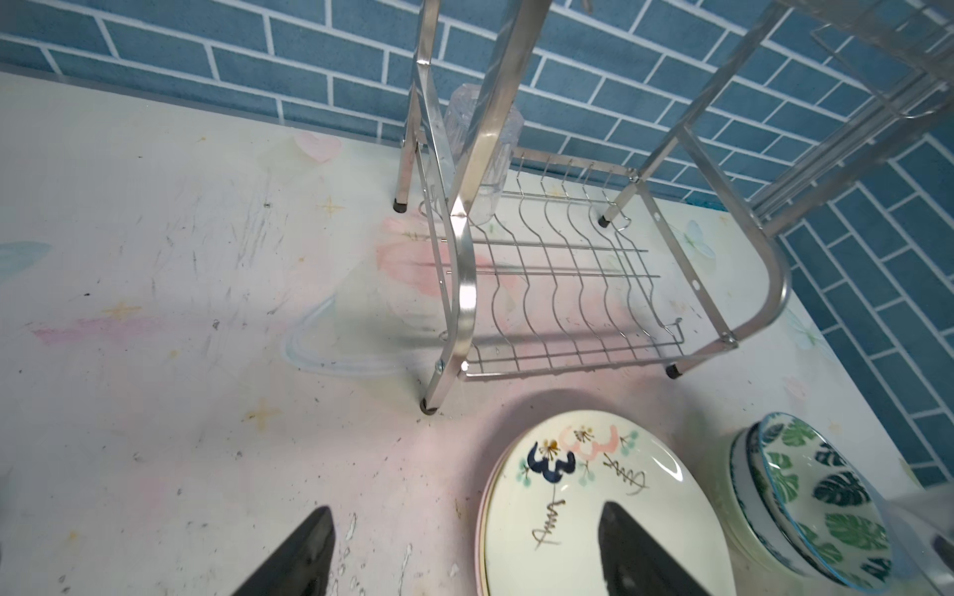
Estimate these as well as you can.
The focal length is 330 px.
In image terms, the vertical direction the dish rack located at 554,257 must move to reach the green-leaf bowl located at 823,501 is down.
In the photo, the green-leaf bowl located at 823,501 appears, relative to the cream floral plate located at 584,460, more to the right.
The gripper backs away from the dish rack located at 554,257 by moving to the left.
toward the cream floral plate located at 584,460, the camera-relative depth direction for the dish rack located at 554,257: closer
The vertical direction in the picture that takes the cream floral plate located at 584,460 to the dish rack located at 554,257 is up.
